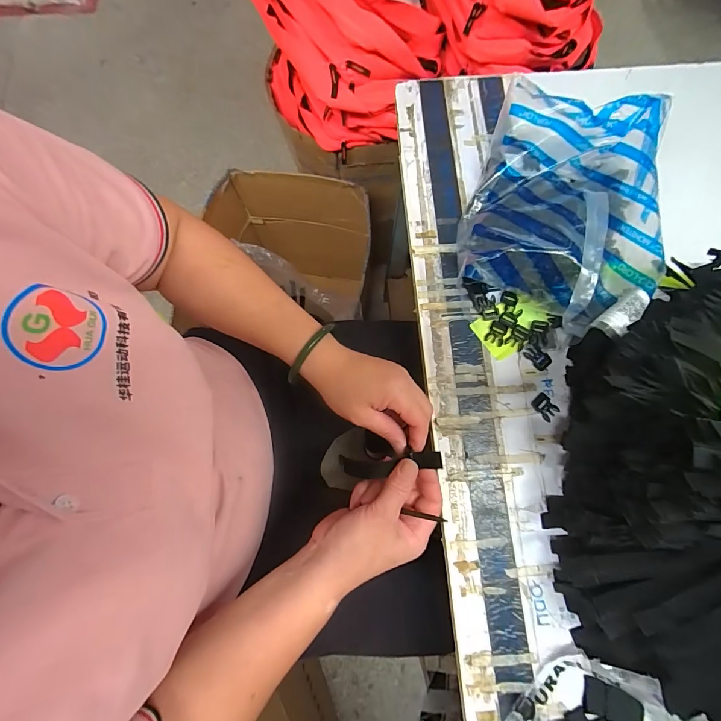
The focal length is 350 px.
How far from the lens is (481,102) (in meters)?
0.574

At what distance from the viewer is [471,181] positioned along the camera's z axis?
0.515m

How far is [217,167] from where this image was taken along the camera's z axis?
1559 millimetres

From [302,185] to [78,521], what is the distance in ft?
2.933

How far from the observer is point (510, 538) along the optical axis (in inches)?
15.32

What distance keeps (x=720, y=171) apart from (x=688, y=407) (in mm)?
782

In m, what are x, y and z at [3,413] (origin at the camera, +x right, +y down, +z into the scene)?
(-0.159, 0.023, 0.158)

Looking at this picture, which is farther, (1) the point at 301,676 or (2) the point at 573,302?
(1) the point at 301,676

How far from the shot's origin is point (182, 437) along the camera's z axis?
0.252 meters

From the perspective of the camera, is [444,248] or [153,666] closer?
[153,666]

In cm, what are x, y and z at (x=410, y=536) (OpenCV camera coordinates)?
(4.3, 14.9, 29.9)

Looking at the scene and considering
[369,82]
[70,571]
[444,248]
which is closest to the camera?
[70,571]

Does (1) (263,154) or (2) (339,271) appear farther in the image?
(1) (263,154)

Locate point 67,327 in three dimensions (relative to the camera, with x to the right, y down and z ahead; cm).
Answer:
(-15.5, -1.7, 18.7)

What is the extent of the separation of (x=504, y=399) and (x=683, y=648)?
24.9cm

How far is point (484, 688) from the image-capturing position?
356mm

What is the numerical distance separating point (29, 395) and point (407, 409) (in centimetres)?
24.6

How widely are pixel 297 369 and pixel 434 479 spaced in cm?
16.2

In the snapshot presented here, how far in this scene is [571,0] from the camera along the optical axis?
2.176ft

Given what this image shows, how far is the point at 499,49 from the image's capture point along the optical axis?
0.693m

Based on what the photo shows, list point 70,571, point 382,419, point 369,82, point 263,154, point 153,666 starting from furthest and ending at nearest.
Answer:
1. point 263,154
2. point 369,82
3. point 382,419
4. point 153,666
5. point 70,571

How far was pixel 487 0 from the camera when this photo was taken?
62.4 cm

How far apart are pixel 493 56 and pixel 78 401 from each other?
0.915 metres
